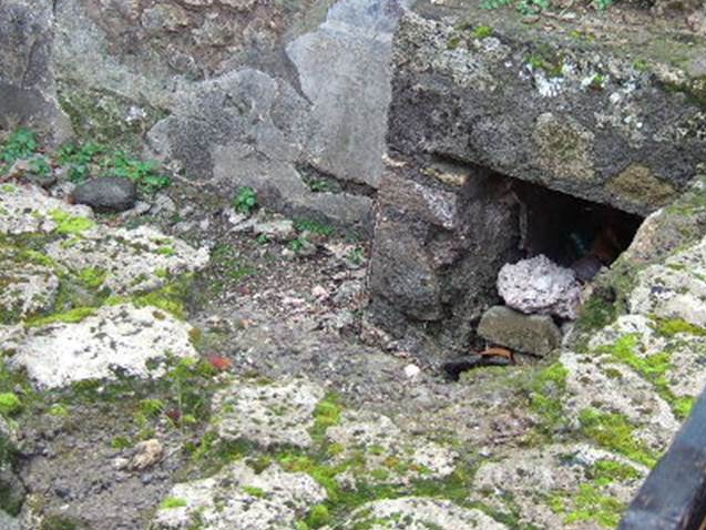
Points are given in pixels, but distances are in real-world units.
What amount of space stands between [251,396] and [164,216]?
245 cm

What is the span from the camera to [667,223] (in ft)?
8.22

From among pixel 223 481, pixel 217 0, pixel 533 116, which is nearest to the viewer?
pixel 223 481

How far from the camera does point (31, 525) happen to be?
1.83 meters

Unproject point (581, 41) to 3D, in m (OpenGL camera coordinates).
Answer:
(0.58, 0.57, -3.13)

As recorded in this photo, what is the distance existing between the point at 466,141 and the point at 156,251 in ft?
3.85

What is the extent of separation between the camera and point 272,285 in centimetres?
407

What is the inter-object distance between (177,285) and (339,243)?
1.96m

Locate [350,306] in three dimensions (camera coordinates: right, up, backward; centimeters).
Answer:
(-1, -13, -391)

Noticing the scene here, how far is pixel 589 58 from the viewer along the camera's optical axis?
308 cm

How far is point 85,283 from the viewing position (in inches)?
90.5

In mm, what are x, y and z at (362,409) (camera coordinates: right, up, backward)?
(17, -236, -2026)

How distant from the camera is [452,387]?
2174 mm

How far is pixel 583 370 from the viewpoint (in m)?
2.06

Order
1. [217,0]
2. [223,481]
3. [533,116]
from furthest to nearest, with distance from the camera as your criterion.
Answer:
[217,0] > [533,116] > [223,481]

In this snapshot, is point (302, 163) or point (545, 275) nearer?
point (545, 275)

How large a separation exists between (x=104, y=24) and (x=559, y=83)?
1.99 meters

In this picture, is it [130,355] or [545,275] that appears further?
[545,275]

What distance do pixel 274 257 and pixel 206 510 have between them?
2.48 m

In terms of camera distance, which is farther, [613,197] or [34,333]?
[613,197]

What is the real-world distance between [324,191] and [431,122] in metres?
1.02

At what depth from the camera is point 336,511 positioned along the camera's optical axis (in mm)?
1774

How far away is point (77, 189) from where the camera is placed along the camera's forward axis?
4.43m
